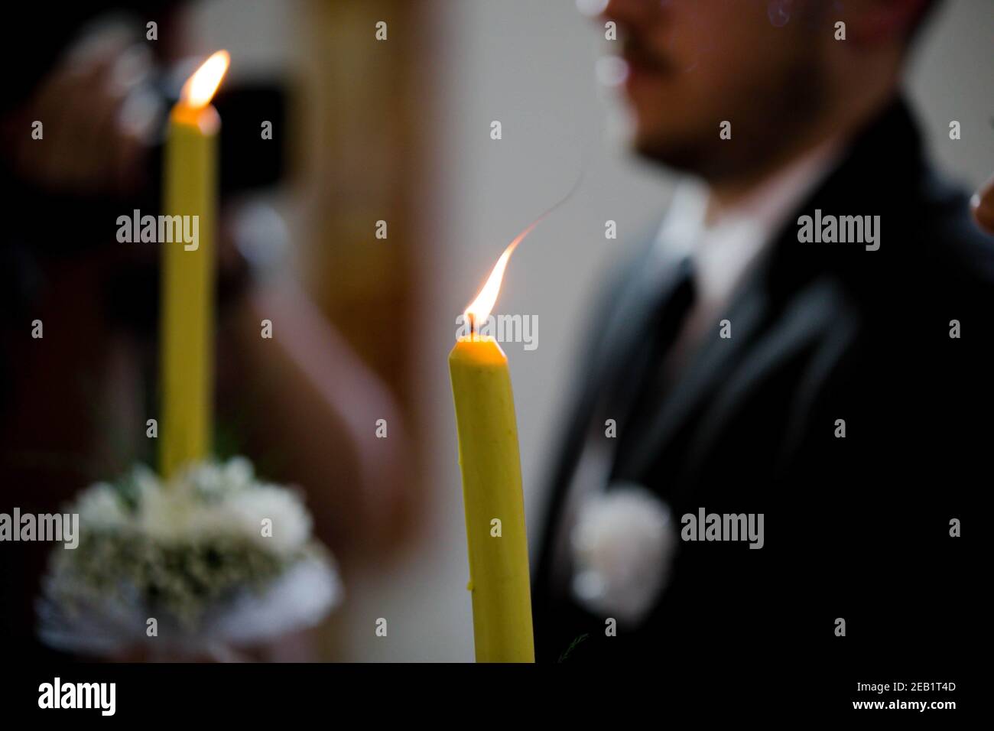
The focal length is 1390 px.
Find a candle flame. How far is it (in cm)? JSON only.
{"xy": [498, 268], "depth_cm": 56.4}
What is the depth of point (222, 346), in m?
1.123
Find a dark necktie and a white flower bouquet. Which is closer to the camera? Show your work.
Dark necktie: pixel (648, 365), depth ≈ 106.7 cm
White flower bouquet: pixel (185, 565), depth ≈ 68.5 cm
Compare the depths: 68.5 < 106.7
Closer: white flower bouquet
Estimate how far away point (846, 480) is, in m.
0.872
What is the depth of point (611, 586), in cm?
94.0
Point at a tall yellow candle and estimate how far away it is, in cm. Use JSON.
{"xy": [189, 268], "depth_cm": 71.1}
